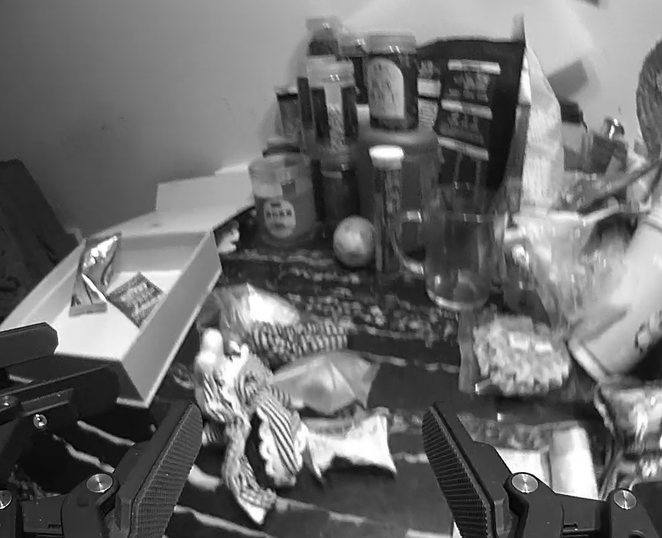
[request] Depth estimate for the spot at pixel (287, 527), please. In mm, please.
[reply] Approximately 201mm
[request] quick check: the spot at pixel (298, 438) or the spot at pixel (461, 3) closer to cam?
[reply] The spot at pixel (298, 438)
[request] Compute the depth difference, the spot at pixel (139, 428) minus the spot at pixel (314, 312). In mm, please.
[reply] Approximately -119mm
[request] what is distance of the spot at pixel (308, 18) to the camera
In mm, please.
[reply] Approximately 540mm
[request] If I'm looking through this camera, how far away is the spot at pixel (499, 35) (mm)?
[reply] Approximately 462mm
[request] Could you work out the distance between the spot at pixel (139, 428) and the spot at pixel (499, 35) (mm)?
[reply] Approximately 688mm
